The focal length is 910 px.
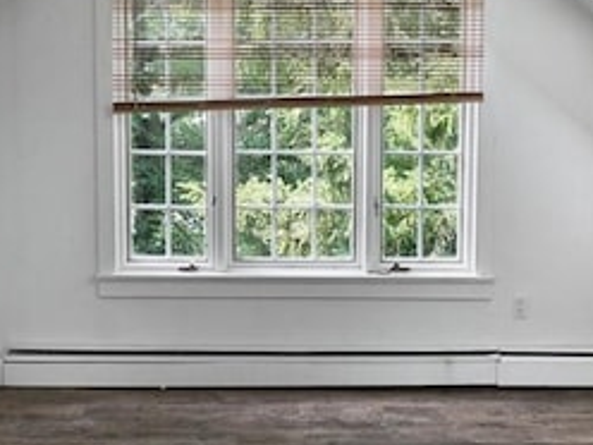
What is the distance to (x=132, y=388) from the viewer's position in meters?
4.26

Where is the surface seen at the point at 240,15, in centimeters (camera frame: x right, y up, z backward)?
(-26, 97, -417)

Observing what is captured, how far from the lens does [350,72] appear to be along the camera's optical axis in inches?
167

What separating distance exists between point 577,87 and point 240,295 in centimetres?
184

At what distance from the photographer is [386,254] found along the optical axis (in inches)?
174

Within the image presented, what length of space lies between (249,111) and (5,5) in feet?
4.06

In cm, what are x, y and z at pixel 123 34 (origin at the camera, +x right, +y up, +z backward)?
(-81, 87, -412)

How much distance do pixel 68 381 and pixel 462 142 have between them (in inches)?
85.6

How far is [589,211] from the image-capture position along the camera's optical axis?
430 centimetres

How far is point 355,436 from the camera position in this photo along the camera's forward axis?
147 inches

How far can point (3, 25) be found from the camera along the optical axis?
4102 millimetres

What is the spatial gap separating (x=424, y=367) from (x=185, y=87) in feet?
5.67

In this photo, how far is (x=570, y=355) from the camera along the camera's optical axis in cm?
439

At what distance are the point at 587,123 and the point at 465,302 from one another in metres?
1.00

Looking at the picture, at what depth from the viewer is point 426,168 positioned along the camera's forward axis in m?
4.37

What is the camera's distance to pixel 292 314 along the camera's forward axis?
434cm

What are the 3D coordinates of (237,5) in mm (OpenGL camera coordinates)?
(-275, 1010, -4162)

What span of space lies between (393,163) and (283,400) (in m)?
1.22
